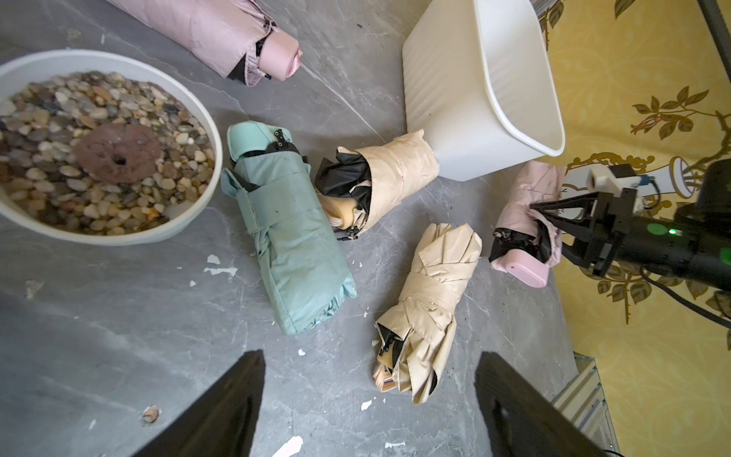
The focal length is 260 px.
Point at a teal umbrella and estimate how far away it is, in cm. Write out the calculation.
Pixel: (305, 272)
Endpoints: (243, 122), (324, 319)
Size in pixels = √((324 − 243)² + (319 − 122)²) = 213 px
True size ≈ 15.8 cm
Distance = focal length × true size / size in pixels = 260 × 15.8 / 213 = 19.3 cm
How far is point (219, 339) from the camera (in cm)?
20.1
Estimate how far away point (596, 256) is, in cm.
31.7
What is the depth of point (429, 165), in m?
0.30
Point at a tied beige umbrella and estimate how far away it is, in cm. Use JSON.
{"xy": [417, 327], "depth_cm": 24.9}
